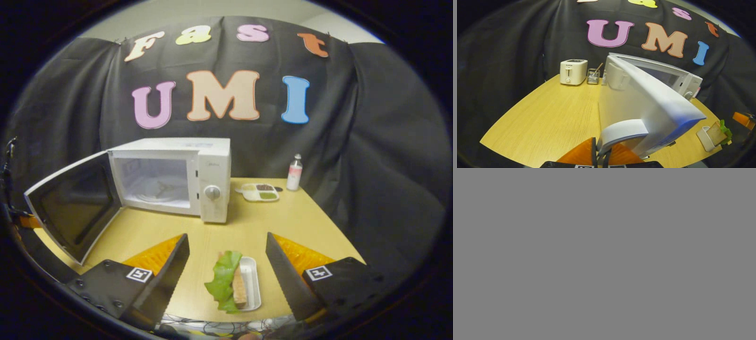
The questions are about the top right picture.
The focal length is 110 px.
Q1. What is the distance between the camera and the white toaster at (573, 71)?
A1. The distance between the camera and the white toaster at (573, 71) comes out to 0.563 m.

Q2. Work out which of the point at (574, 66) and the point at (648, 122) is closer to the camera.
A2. Depth-wise, of the point at (574, 66) and the point at (648, 122), the nearer is the point at (648, 122).

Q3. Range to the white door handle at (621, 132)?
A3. Along the camera's viewing axis, the white door handle at (621, 132) is 0.095 m out.

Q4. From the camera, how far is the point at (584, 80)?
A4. Judging by eye, the point at (584, 80) is 0.735 m from the camera.

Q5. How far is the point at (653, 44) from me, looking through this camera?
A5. The estimated depth of the point at (653, 44) from the camera is 0.678 m.

